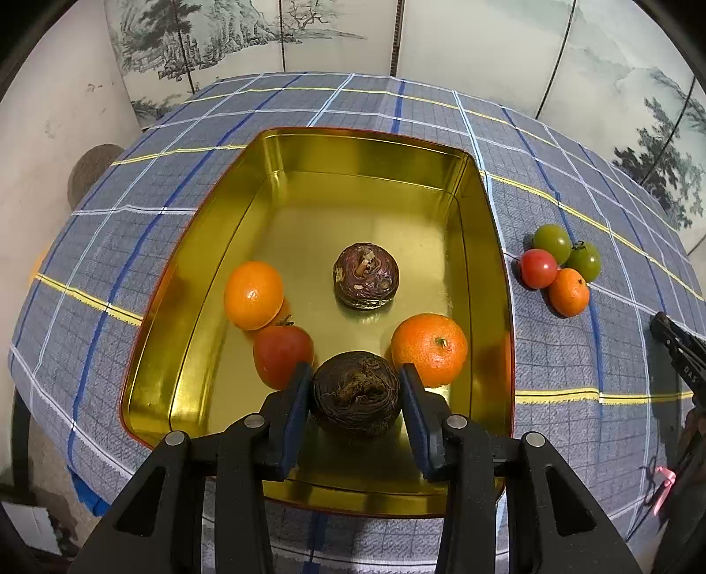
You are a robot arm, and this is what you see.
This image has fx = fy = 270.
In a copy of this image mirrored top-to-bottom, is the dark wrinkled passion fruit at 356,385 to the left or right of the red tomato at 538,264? Left
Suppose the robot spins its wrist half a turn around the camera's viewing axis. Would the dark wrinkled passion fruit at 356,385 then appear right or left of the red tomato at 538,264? Right
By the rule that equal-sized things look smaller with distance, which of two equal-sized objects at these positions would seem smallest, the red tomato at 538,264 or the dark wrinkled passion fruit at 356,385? The red tomato
